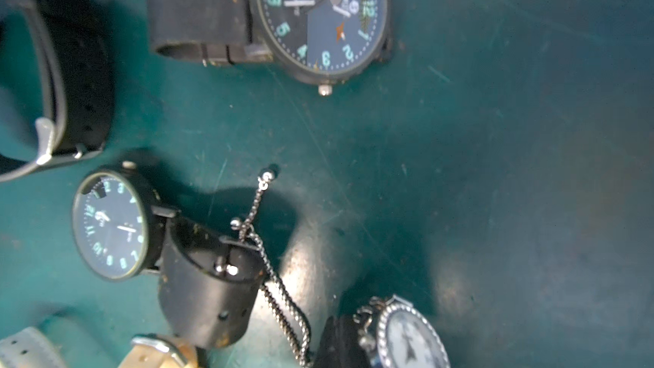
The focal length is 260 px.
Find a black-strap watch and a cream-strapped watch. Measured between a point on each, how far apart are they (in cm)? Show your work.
Black-strap watch: at (309, 21), depth ≈ 7.3 cm
Cream-strapped watch: at (164, 355), depth ≈ 9.2 cm
Difference across the image ≈ 11.4 cm
Depth difference = 9.2 - 7.3 = 1.9 cm
Distance = √(difference across the image² + depth difference²) = √(11.4² + 1.9²) = 11.6 cm
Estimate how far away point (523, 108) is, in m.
0.086
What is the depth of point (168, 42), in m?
0.077
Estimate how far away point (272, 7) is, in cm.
7.2
